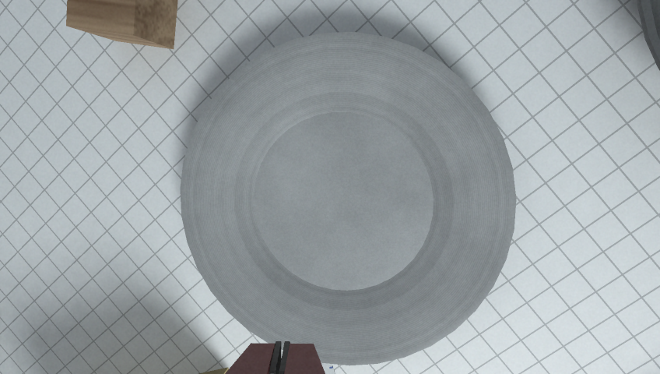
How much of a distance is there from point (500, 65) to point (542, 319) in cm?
14.2

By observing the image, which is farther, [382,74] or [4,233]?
[4,233]

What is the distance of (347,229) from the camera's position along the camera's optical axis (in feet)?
0.770

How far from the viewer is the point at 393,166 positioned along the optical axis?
8.88 inches

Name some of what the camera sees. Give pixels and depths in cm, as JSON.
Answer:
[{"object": "plate", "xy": [348, 197], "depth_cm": 23.2}, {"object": "cube", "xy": [126, 20], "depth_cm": 20.3}]

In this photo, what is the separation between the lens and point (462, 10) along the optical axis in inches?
8.35

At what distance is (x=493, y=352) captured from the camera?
0.235m

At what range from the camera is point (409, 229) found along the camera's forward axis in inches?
9.01

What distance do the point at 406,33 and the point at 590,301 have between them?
177 mm

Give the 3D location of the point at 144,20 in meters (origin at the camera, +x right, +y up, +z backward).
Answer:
(-0.096, 0.086, -0.210)

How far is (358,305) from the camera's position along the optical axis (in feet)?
0.776

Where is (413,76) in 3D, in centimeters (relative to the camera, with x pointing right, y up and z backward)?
(4.3, 5.6, -20.7)

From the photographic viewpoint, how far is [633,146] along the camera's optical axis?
208mm

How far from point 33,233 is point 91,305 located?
62 mm

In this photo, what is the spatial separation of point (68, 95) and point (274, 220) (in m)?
0.153

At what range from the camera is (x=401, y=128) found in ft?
0.725

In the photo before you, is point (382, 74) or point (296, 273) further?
point (296, 273)
